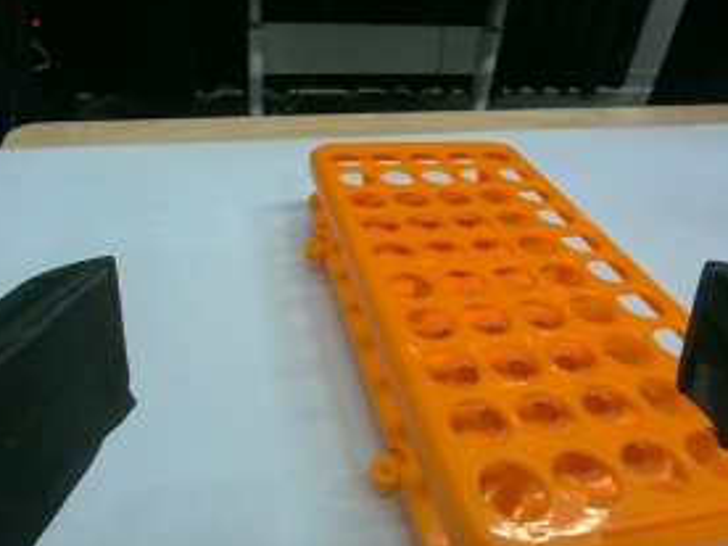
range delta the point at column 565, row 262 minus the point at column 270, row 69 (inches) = -57.0
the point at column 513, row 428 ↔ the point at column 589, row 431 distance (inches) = 0.9
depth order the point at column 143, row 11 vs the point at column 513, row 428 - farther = point at column 143, row 11
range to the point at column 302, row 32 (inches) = 65.2
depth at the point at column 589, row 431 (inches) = 7.0
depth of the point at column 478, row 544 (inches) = 5.7
